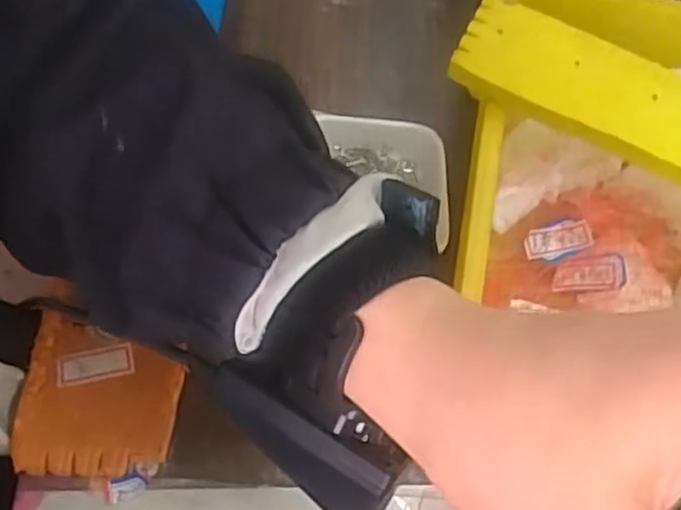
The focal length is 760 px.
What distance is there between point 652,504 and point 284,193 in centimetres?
12.5

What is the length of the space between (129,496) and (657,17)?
37.6cm

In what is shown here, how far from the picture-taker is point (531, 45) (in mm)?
379

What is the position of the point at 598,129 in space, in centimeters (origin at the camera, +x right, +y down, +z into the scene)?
(12.4, -6.1, 36.7)

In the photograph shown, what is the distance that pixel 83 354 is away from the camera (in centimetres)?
35.6

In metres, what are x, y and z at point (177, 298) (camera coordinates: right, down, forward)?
(-0.051, 0.013, 0.236)

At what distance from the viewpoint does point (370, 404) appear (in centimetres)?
21.7

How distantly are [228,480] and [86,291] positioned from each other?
13.5 cm

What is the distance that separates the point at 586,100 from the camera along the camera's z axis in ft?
1.216

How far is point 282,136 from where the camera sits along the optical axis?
237 mm

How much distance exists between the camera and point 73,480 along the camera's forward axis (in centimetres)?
34.1

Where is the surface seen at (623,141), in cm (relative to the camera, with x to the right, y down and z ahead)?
(13.5, -5.5, 36.5)

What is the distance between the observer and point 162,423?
34.9 centimetres

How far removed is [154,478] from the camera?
348mm

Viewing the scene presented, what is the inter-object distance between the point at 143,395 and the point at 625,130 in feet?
0.854

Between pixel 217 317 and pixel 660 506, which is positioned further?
pixel 217 317

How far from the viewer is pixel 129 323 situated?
262 mm

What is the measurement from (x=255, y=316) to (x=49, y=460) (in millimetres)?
173

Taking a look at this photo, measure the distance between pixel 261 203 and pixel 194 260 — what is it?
2.5 cm
